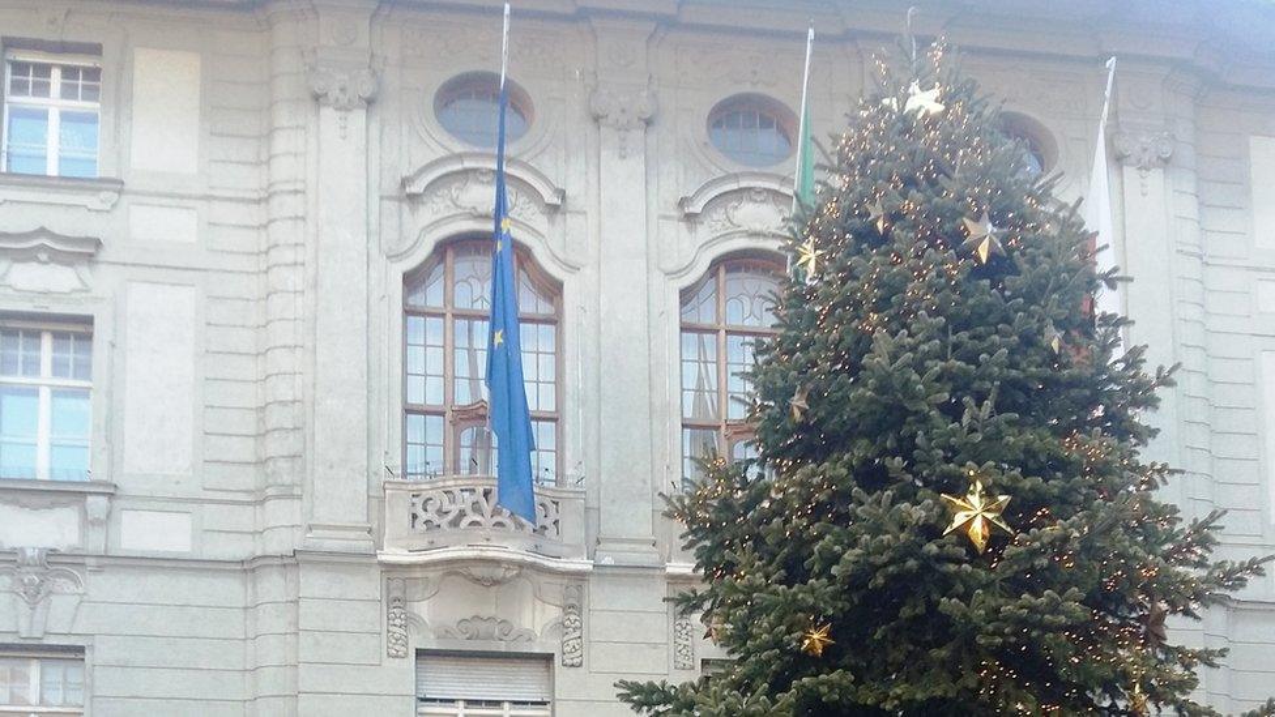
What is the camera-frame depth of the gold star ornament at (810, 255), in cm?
2375.0
